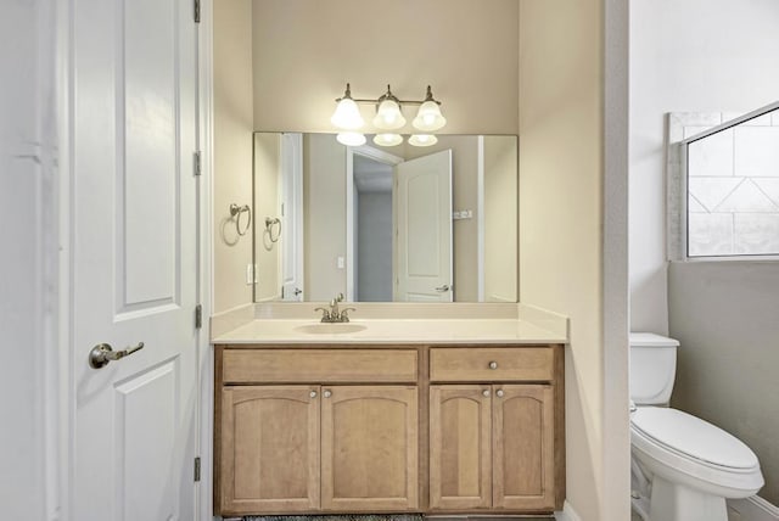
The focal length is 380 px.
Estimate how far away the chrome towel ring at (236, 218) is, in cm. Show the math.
Edges: (240, 205), (240, 236)
Real size ~ 15.8 cm
Size in pixels = 236 - 205 = 31 px
Depth = focal length * real size / size in pixels = 380 * 15.8 / 31 = 193.7 cm
